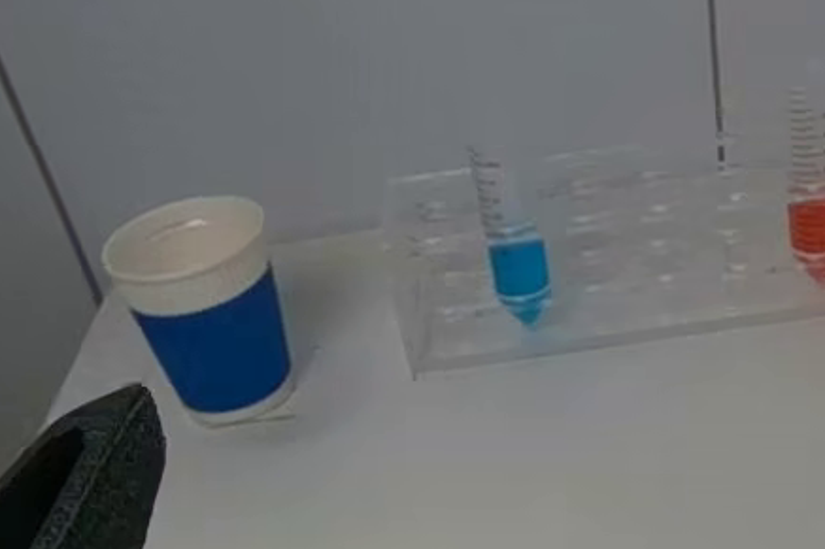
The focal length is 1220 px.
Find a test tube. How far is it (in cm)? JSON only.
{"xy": [518, 251], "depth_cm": 59.4}
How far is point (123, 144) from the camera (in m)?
0.74
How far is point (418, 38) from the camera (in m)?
0.70
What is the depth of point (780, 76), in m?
0.72
